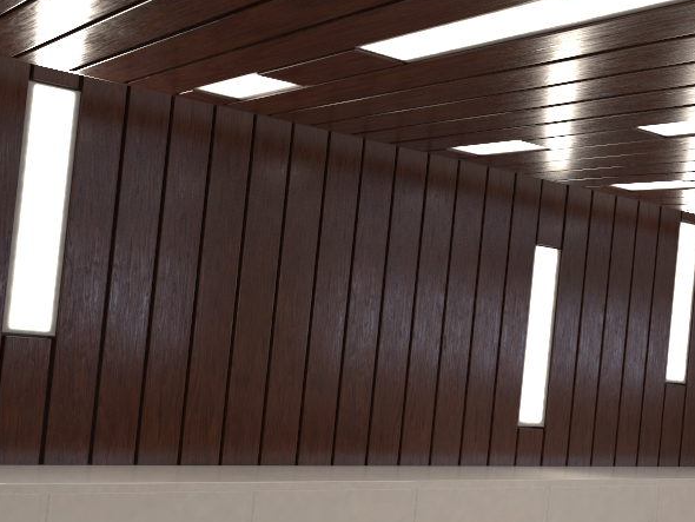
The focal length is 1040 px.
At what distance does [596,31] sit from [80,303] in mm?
2575

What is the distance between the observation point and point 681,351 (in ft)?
23.0

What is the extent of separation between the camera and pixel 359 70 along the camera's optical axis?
3472 millimetres

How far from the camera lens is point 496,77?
134 inches

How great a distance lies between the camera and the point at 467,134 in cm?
442

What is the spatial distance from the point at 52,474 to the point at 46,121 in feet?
4.83

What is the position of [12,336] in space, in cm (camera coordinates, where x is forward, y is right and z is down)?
(429, -140, 31)

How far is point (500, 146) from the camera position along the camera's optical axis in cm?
469

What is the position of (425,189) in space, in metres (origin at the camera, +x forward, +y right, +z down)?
(5.64, 0.42, -0.38)

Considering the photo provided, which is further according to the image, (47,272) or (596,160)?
(596,160)

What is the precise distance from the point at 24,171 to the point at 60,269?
44cm

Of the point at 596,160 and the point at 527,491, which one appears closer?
the point at 596,160

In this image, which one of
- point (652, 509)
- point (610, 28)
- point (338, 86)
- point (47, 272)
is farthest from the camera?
point (652, 509)

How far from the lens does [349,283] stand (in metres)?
5.36

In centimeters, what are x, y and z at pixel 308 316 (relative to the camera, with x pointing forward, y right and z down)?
(518, -20, 28)

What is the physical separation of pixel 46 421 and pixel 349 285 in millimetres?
1706

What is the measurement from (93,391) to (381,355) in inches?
63.1

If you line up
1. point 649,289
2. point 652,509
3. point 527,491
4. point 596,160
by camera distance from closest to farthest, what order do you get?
point 596,160, point 527,491, point 652,509, point 649,289

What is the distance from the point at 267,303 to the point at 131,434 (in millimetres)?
919

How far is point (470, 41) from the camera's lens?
3.05 m

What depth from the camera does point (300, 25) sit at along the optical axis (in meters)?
3.00

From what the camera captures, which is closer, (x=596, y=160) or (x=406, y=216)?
(x=596, y=160)

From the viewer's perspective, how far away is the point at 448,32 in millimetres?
2976
